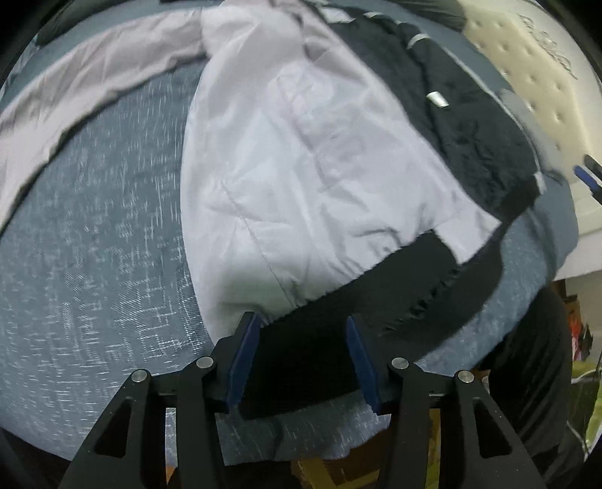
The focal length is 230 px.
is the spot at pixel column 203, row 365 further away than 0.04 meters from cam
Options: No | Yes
Yes
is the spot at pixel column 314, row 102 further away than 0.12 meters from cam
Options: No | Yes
Yes
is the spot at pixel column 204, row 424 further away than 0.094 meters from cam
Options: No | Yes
No
